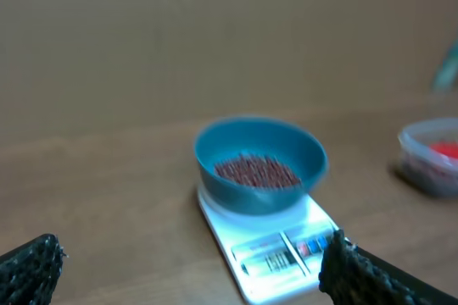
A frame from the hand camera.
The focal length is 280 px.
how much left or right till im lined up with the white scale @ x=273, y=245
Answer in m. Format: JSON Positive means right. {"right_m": 0.094}
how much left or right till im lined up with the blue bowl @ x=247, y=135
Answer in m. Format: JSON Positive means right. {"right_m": 0.080}
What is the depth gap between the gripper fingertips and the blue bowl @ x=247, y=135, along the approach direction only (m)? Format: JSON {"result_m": 0.331}
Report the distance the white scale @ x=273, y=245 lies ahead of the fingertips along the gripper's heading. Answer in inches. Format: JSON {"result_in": 7.0}
